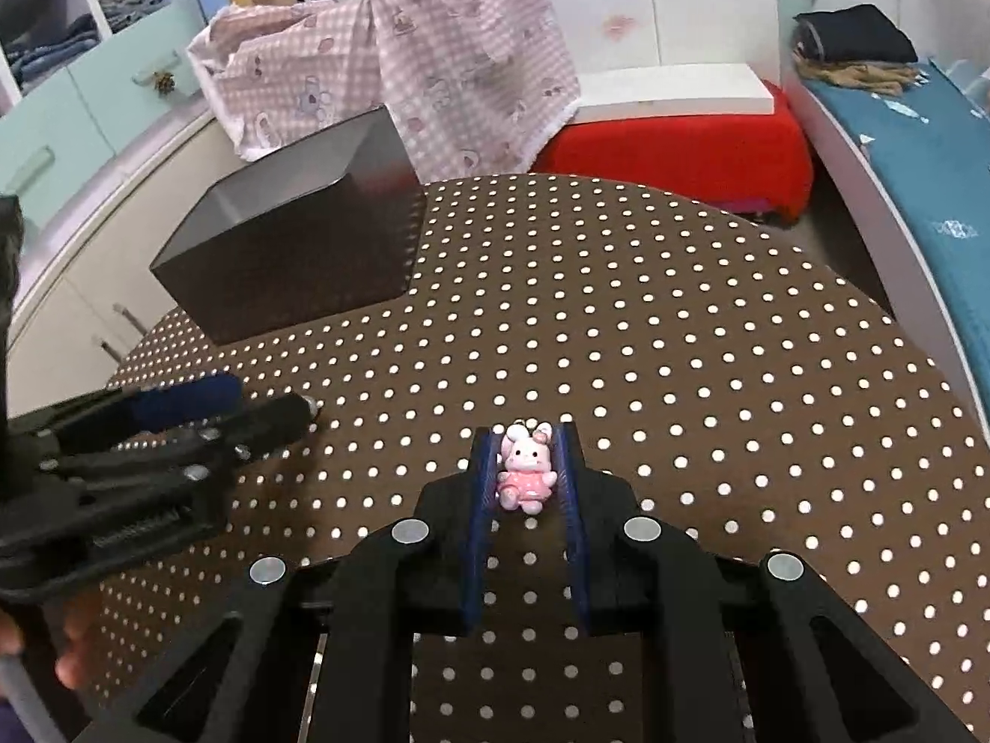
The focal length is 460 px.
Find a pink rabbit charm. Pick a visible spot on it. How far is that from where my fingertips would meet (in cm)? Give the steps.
Where the fingertips would meet: at (525, 461), depth ≈ 12.9 cm
Pink rabbit charm: at (528, 478), depth ≈ 12.1 cm
Forward = object depth - fingertip depth = 12.1 - 12.9 = -0.8 cm
Right of the fingertips ≈ 0.1 cm
Down from the fingertips ≈ 0.3 cm
Straight-line distance = sqrt(forward^2 + right^2 + down^2) = sqrt((-0.8)^2 + 0.1^2 + 0.3^2) = 0.9 cm
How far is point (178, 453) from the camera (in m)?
0.106
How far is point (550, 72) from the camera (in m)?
1.035
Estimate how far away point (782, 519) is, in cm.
11.2
